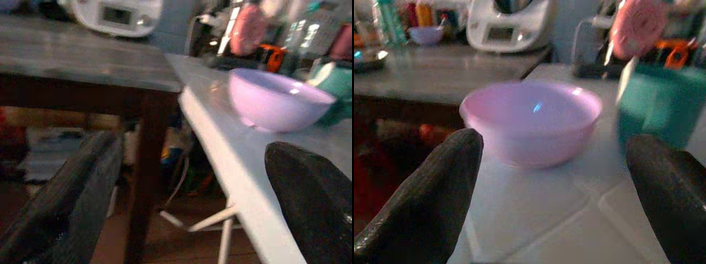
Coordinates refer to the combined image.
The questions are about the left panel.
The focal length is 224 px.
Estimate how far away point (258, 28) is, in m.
0.690
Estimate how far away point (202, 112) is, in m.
0.336
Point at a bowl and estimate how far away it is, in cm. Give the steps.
Position in the image: (278, 99)
Opposite edges: (229, 94), (324, 113)
Size in pixels = √((324 - 229)² + (113 - 94)²) = 97 px
True size ≈ 12.3 cm
Depth = focal length · true size / size in pixels = 224 · 12.3 / 97 = 28.4 cm
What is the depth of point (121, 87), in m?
0.420
